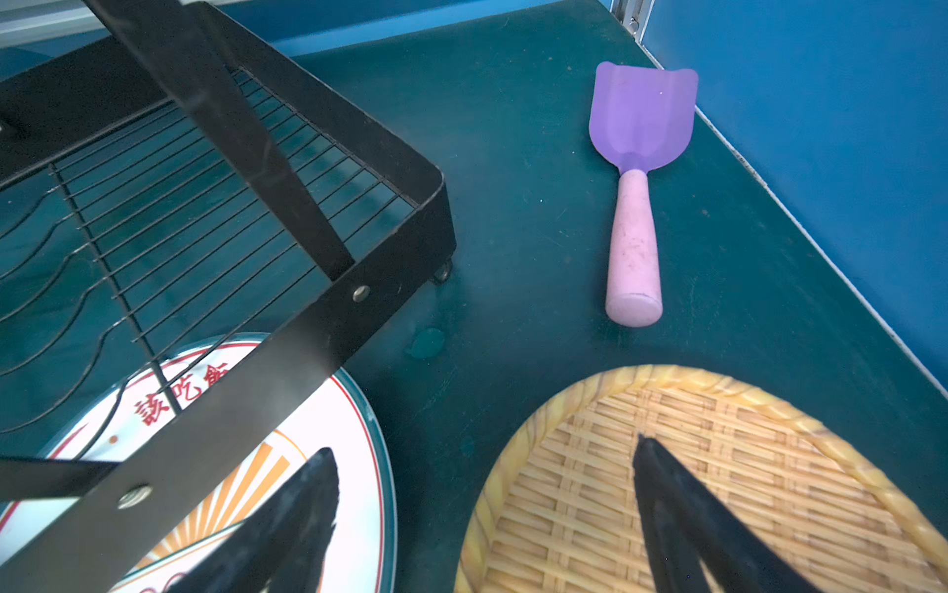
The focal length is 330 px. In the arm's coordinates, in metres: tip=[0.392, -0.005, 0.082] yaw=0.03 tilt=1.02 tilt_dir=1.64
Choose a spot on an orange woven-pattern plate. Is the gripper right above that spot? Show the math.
Orange woven-pattern plate: pixel (554, 529)
Going straight down, the gripper lands at: (482, 473)
Gap right in the image ≈ 0.029 m
Gap up in the image ≈ -0.019 m
Image right, in the arm's axes = (cos(yaw), sin(yaw)) = (cos(0.03), sin(0.03)) = (1.000, 0.030)
Image up, in the arm's axes = (-sin(yaw), cos(yaw)) = (-0.030, 1.000)
Move = gap right · image right + gap up · image up = 0.029 · (1.000, 0.030) + (-0.019) · (-0.030, 1.000) = (0.030, -0.018) m
Target = tip + move = (0.392, -0.005) + (0.030, -0.018) = (0.422, -0.023) m
Length of the move = √(0.030² + (-0.018)²) = 0.035 m
Lined up (within 0.02 m)? 0.035 ≥ 0.02, so no
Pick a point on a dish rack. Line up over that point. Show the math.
Dish rack: pixel (212, 202)
Going straight down, the gripper lands at: (482, 473)
Gap right in the image ≈ -0.189 m
Gap up in the image ≈ 0.157 m
Image right, in the arm's axes = (cos(yaw), sin(yaw)) = (cos(0.03), sin(0.03)) = (1.000, 0.030)
Image up, in the arm's axes = (-sin(yaw), cos(yaw)) = (-0.030, 1.000)
Move = gap right · image right + gap up · image up = -0.189 · (1.000, 0.030) + 0.157 · (-0.030, 1.000) = (-0.194, 0.151) m
Target = tip + move = (0.392, -0.005) + (-0.194, 0.151) = (0.198, 0.146) m
Length of the move = √((-0.194)² + 0.151²) = 0.246 m
Lined up before moving (within 0.02 m)? 0.246 ≥ 0.02, so no
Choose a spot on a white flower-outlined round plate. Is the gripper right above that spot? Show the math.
White flower-outlined round plate: pixel (334, 421)
Going straight down, the gripper lands at: (482, 473)
Gap right in the image ≈ -0.069 m
Gap up in the image ≈ 0.019 m
Image right, in the arm's axes = (cos(yaw), sin(yaw)) = (cos(0.03), sin(0.03)) = (1.000, 0.030)
Image up, in the arm's axes = (-sin(yaw), cos(yaw)) = (-0.030, 1.000)
Move = gap right · image right + gap up · image up = -0.069 · (1.000, 0.030) + 0.019 · (-0.030, 1.000) = (-0.070, 0.017) m
Target = tip + move = (0.392, -0.005) + (-0.070, 0.017) = (0.322, 0.012) m
Length of the move = √((-0.070)² + 0.017²) = 0.072 m
Lined up (within 0.02 m)? 0.072 ≥ 0.02, so no
